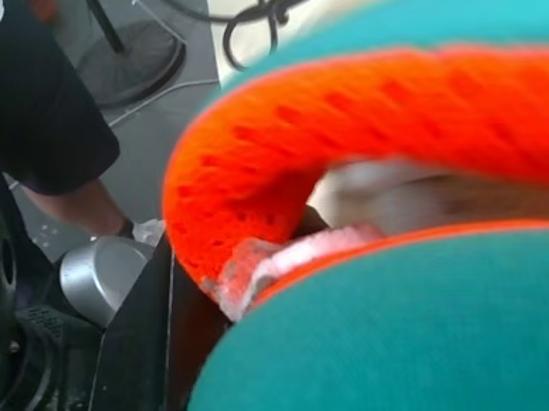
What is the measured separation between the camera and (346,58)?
0.062m

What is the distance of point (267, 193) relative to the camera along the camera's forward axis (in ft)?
0.211

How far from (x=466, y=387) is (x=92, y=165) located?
0.802 m

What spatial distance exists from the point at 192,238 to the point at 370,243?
21mm

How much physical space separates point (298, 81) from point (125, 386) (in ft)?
0.128

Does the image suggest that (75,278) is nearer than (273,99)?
No

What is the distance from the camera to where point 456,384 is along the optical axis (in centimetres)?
5.0

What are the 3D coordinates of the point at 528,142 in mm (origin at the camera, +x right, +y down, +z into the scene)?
(26, -7, 60)

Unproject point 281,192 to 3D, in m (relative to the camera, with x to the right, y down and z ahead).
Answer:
(0.001, -0.002, 0.065)

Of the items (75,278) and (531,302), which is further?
(75,278)

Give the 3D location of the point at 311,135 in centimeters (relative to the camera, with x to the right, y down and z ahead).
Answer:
(0.4, -0.8, 6.4)

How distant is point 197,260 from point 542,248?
1.42 inches

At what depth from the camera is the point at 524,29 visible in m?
0.057

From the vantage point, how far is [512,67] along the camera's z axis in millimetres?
57

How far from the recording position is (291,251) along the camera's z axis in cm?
6.2

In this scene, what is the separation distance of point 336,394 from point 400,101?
31mm

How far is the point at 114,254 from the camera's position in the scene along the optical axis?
18.67 inches

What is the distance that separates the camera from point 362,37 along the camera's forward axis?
0.208 ft

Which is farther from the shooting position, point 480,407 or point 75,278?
point 75,278

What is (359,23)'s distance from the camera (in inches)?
2.55
